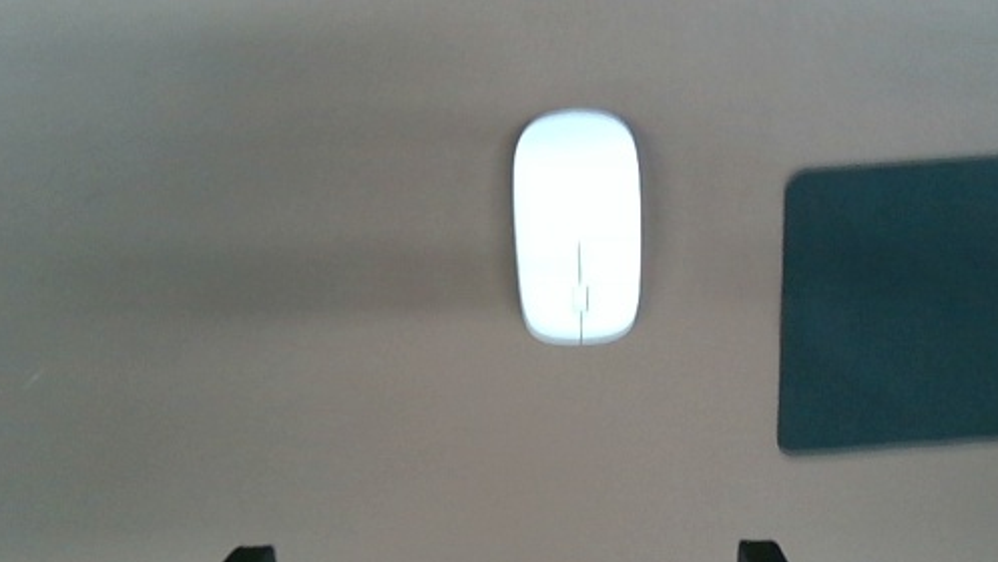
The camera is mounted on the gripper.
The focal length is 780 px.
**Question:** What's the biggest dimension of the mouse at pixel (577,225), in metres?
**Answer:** Best guess, 0.116 metres.

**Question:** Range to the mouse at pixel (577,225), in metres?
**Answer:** 0.367 metres or so.

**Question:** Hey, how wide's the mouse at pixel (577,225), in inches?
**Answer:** I'd say 2.4 inches.

